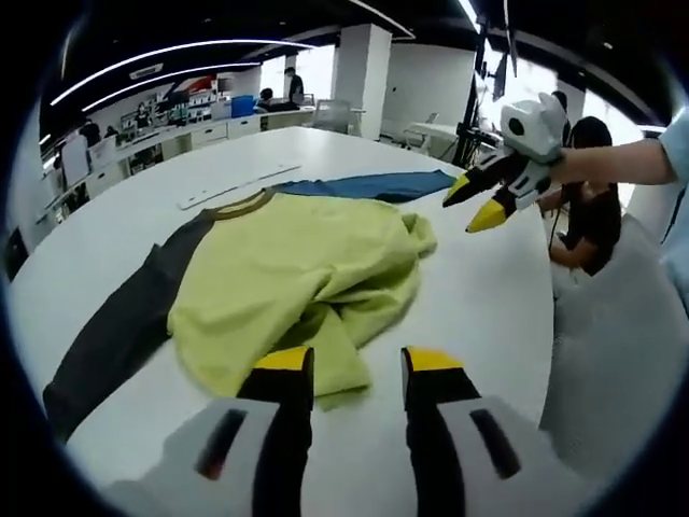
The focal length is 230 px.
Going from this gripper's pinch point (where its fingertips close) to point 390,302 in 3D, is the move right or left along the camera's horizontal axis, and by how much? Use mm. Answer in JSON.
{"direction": "right", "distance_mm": 32}

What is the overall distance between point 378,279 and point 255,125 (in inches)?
98.59

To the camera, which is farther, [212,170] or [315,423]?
[212,170]

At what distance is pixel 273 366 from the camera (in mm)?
88

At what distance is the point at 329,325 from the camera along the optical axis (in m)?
0.166

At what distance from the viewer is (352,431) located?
0.381ft

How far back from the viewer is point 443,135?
181.7cm

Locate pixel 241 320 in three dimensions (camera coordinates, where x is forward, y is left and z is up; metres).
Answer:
(0.150, 0.085, -0.050)

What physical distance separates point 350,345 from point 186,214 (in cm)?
34.5

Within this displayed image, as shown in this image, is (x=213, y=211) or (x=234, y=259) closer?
(x=234, y=259)

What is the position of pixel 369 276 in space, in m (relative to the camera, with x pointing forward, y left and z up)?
(0.186, -0.012, -0.019)

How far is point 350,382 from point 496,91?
1914 millimetres

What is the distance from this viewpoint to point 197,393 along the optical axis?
0.378 feet

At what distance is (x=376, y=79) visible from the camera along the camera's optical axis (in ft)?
11.159

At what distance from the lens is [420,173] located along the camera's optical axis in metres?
0.523

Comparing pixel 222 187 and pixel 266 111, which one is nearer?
pixel 222 187

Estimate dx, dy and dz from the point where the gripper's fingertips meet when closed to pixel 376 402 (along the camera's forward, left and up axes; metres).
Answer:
(0.010, -0.017, -0.054)

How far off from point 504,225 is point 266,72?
22.634 feet

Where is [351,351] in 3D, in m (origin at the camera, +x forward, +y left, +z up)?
(0.150, 0.003, -0.070)

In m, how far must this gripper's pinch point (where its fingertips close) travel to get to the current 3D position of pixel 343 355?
0.032

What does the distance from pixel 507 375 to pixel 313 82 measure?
596.9cm

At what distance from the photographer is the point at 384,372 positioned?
0.154 metres

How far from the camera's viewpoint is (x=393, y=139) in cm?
446.2

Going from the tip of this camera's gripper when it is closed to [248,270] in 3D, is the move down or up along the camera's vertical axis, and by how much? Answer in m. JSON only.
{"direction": "up", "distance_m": 0.032}

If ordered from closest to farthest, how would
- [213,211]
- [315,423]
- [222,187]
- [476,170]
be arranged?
1. [315,423]
2. [476,170]
3. [213,211]
4. [222,187]

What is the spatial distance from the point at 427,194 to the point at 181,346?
0.454 metres

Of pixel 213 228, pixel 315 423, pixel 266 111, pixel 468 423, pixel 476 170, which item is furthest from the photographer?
pixel 266 111
